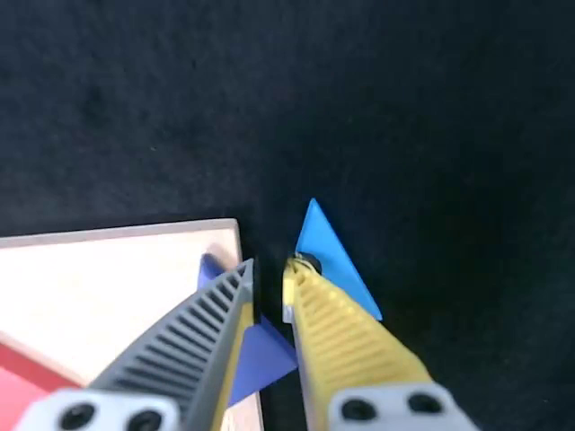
Measured from the camera, the blue triangle at (x=337, y=259) is 123 mm away.
The purple triangle at (x=260, y=356) has a depth from the camera of 130 mm.
The point at (x=229, y=74) has a depth from the camera of 101 mm.
